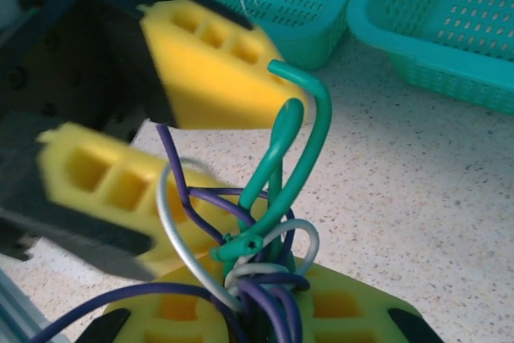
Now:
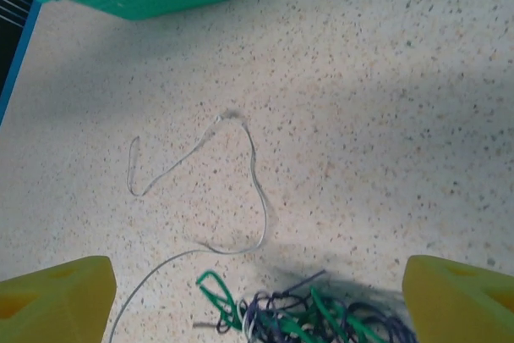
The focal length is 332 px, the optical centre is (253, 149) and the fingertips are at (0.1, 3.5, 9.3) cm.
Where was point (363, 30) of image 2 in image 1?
[422, 169]
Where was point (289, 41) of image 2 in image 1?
[353, 142]
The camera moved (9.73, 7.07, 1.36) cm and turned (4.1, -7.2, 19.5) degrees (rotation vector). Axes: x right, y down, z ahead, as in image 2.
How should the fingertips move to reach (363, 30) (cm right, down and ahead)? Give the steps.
Match in image 1: (422, 169)
Lens distortion: small
Without the rotation = (422, 169) rotated by (-4.1, 7.2, -19.5) degrees = (479, 125)
Shift in x = 479 − 363 = 116 px
Pixels from centre = 479 − 253 = 226 px
Depth = (focal length × move right − pixels from centre × move ahead) / shift = (332 × 9.73 − 226 × 1.36) / 116 = (3230.36 − 307.36) / 116 = 2923 / 116 = 25.2 cm
Right of the camera = (x − centre x) × depth / focal length = (363 − 253) × 25.2 / 332 = 8.3 cm
Down from the camera = (y − centre y) × depth / focal length = (30 − 149) × 25.2 / 332 = -9.0 cm
Offset = (right, down, depth) − fingertips = (8.3, -9.0, 25.2) − (0.1, 3.5, 9.3) = (8.2, -12.5, 15.9) cm
Would the fingertips close on that exact spot? no
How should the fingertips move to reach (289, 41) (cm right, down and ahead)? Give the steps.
Match in image 1: (353, 142)
Lens distortion: small
Without the rotation = (353, 142) rotated by (-4.1, 7.2, -19.5) degrees = (395, 124)
Shift in x = 395 − 289 = 106 px
Pixels from centre = 395 − 253 = 142 px
Depth = (focal length × move right − pixels from centre × move ahead) / shift = (332 × 9.73 − 142 × 1.36) / 106 = (3230.36 − 193.12) / 106 = 3037.24 / 106 = 28.7 cm
Right of the camera = (x − centre x) × depth / focal length = (289 − 253) × 28.7 / 332 = 3.1 cm
Down from the camera = (y − centre y) × depth / focal length = (41 − 149) × 28.7 / 332 = -9.3 cm
Offset = (right, down, depth) − fingertips = (3.1, -9.3, 28.7) − (0.1, 3.5, 9.3) = (3.0, -12.8, 19.4) cm
Would the fingertips close on that exact spot? no
